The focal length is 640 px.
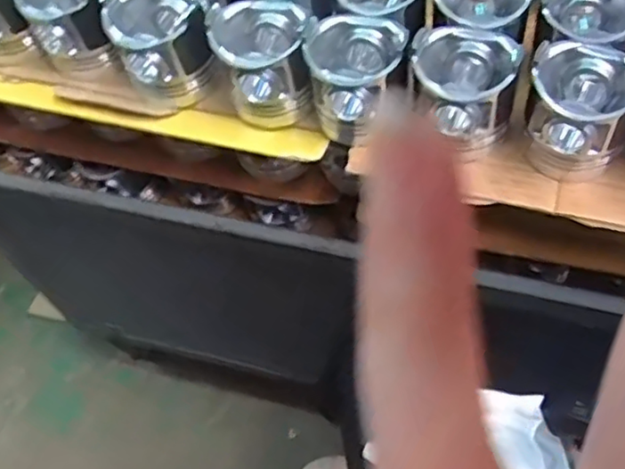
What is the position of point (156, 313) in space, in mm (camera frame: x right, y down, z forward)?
(-230, 117, 979)

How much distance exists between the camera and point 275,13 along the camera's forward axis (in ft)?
1.783

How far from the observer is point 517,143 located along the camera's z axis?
0.519 m

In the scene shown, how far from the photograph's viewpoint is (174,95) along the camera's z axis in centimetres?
60.8

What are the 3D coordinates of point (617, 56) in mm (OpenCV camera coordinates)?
(232, -135, 461)

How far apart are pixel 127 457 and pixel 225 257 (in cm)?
73.8

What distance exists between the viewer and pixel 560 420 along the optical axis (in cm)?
50.7

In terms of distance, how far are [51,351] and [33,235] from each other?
645 millimetres

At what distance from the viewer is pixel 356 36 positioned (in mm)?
527

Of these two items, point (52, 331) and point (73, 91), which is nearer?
point (73, 91)

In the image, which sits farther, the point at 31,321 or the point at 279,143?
the point at 31,321

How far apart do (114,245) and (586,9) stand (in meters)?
0.598

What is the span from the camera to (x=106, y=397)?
130.4 cm

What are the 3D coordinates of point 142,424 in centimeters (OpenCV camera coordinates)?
(-33.0, 37.2, 129.4)

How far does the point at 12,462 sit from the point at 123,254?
0.658 metres

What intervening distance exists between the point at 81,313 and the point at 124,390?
28.6 cm

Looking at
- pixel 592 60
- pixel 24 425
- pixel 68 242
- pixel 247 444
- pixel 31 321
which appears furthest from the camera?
pixel 31 321

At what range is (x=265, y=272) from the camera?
0.740 m

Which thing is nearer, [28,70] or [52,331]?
[28,70]

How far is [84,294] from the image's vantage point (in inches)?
39.75

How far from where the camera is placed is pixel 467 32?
500 millimetres

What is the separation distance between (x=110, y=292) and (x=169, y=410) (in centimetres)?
41.7

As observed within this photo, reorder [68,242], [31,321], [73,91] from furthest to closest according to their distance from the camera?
[31,321] > [68,242] > [73,91]
